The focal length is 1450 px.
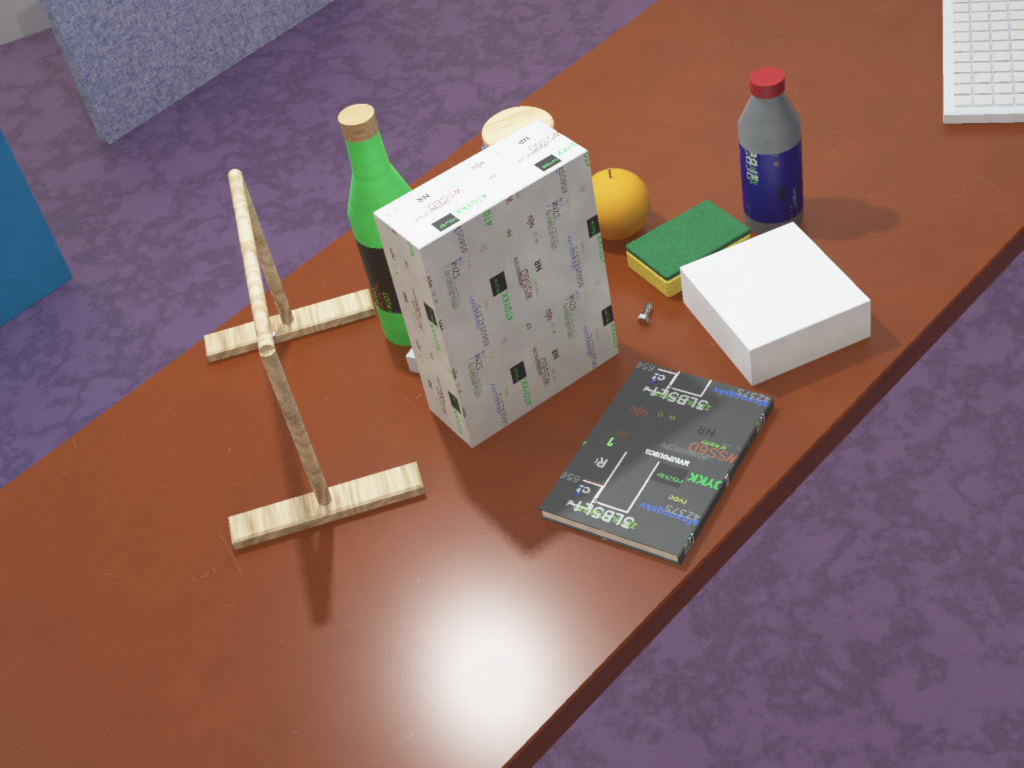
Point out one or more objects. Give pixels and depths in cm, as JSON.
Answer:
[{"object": "book", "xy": [658, 461], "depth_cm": 114.8}]

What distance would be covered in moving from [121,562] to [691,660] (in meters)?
1.02

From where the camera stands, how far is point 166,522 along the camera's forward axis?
120.5 centimetres

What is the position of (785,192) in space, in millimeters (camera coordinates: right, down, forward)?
(247, -173, 1306)

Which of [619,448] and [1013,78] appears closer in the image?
[619,448]

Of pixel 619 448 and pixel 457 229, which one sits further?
pixel 619 448

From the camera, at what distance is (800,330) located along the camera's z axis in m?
1.19

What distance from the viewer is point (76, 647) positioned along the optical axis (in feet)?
3.69

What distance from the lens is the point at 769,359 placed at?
119.3 centimetres

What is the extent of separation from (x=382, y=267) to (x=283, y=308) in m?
0.13

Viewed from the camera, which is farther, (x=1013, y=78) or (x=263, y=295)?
(x=1013, y=78)

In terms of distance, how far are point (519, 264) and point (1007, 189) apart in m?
0.50

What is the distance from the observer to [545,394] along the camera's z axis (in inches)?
48.39

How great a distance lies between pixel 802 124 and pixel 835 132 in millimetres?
36

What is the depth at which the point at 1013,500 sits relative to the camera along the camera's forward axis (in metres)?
2.10

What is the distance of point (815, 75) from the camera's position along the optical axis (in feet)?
4.96

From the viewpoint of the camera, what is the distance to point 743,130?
1.28 m

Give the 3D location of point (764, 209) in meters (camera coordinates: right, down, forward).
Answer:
(0.231, -0.159, 1.320)
